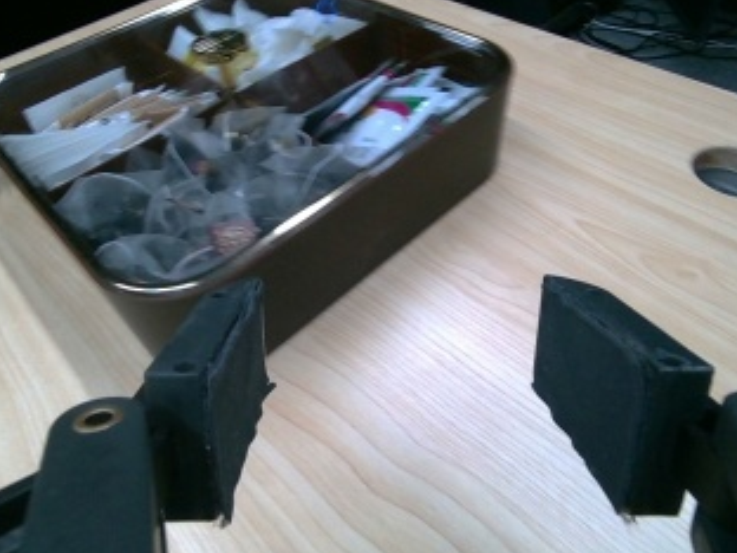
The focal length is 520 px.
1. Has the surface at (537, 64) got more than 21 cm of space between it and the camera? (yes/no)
yes
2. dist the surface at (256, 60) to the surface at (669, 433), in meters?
Looks like 0.337 m.
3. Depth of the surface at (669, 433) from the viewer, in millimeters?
Maybe 71 mm.
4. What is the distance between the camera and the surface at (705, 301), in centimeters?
I'd estimate 25.6 cm.
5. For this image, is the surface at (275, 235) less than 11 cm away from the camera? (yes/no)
no
